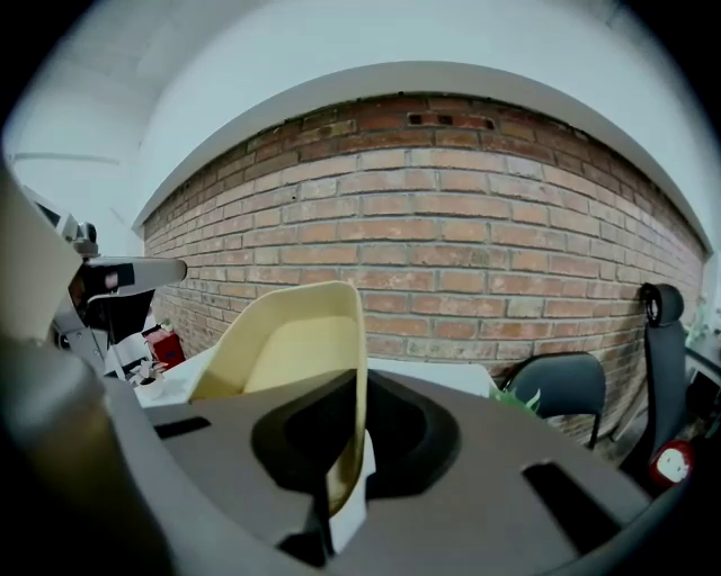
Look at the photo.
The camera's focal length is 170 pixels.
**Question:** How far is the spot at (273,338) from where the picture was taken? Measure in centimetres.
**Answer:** 16.1 cm

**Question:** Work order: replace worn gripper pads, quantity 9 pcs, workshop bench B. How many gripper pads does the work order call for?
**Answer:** 9 pcs

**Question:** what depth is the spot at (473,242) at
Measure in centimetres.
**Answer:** 33.4 cm

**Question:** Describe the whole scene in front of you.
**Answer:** A pale yellow, scoop-like plastic container is right in front of the gripper, above a white surface. Behind it is a wide brick wall with white wall above, and dark chairs stand off to the right. Some equipment and a red object are on the left.

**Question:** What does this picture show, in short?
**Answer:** A fisheye view past your gripper of a pale yellow plastic container in front of a brick wall, with chairs to the right.

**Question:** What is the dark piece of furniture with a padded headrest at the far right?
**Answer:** It is a dark chair with a tall back.

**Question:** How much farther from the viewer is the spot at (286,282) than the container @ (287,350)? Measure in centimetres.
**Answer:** 32.3 cm

